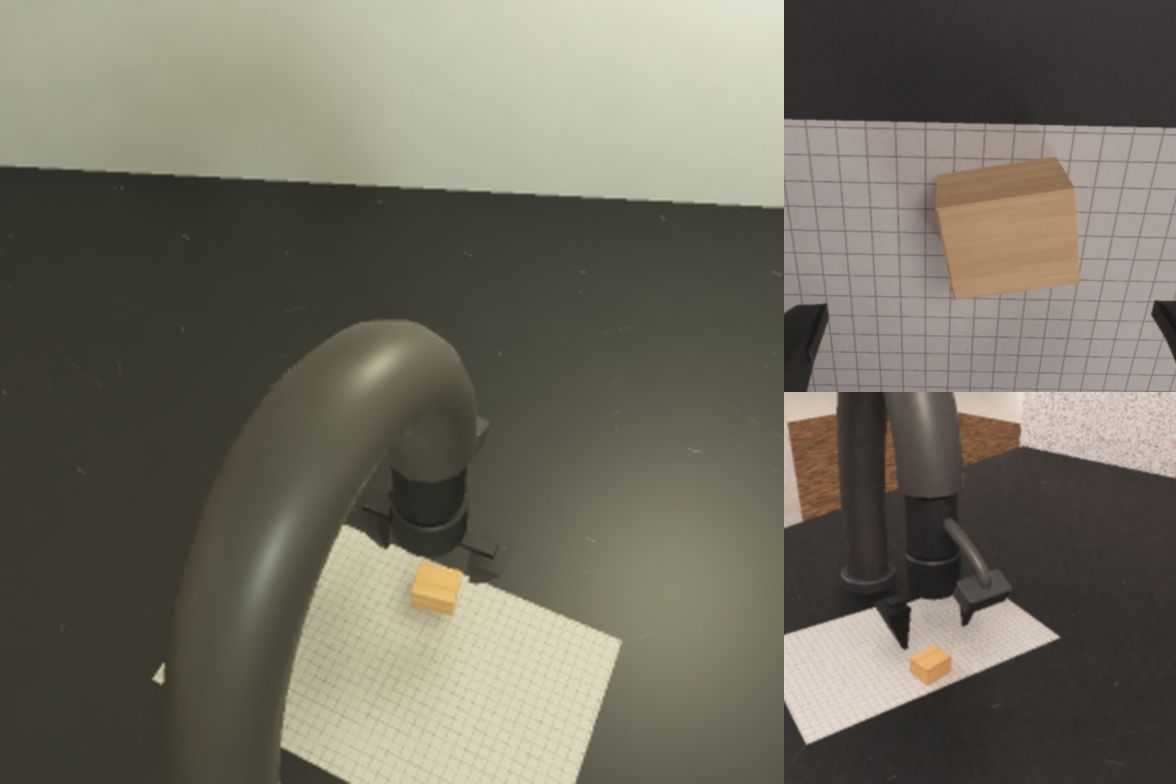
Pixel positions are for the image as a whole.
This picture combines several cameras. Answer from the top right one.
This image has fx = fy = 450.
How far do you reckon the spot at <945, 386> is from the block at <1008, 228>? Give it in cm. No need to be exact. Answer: 10 cm
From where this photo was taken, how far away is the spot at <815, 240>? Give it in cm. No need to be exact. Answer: 16 cm
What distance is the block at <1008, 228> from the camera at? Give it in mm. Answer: 134 mm
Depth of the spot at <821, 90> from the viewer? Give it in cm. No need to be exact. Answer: 14 cm
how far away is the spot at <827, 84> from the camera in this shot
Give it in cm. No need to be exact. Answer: 14 cm
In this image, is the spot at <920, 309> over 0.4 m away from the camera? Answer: no
